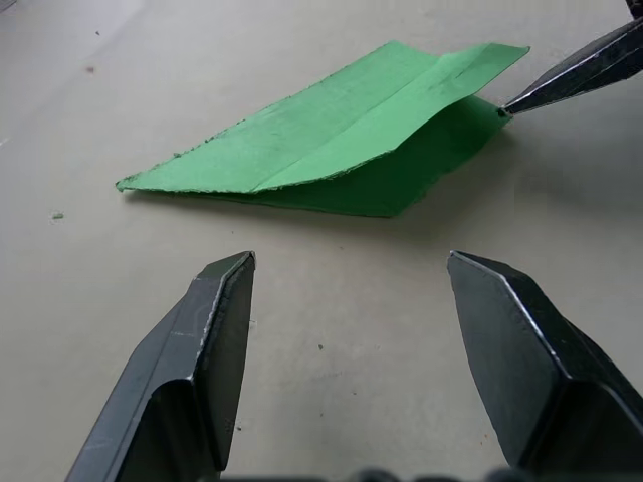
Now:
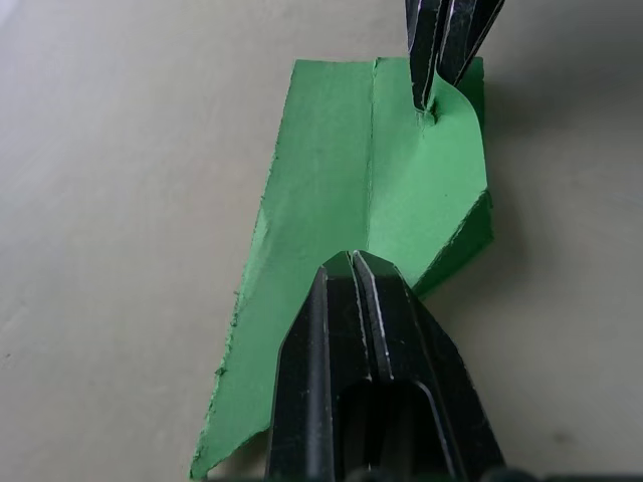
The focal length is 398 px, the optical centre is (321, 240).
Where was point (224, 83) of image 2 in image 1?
[367, 53]
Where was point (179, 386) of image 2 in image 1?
[301, 252]
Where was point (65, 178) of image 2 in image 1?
[229, 87]
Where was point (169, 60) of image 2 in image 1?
[326, 23]
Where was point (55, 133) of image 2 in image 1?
[226, 52]
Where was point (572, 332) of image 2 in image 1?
[603, 300]
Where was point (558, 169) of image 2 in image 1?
[620, 188]
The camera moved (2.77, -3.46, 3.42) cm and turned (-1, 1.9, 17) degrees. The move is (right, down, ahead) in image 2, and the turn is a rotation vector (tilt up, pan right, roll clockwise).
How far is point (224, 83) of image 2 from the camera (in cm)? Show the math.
In image 1: (367, 53)
Lens distortion: small
Without the rotation = (367, 53) rotated by (1, -1.9, -17) degrees = (296, 41)
Shift in x = 296 - 224 = 72 px
Pixels from centre = 296 - 321 = -25 px
Depth = (focal length * move right - pixels from centre * move ahead) / shift = (398 * 2.77 - (-25) * 3.42) / 72 = (1102.46 - (-85.5)) / 72 = 1187.96 / 72 = 16.5 cm
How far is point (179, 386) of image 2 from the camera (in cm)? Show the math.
In image 1: (301, 252)
Lens distortion: small
Without the rotation = (301, 252) rotated by (1, -1.9, -17) degrees = (291, 252)
Shift in y = 252 - 386 = -134 px
Pixels from centre = 252 - 240 = 12 px
Depth = (focal length * move down - pixels from centre * move ahead) / shift = (398 * (-3.46) - 12 * 3.42) / (-134) = (-1377.08 - 41.04) / (-134) = -1418.12 / (-134) = 10.6 cm
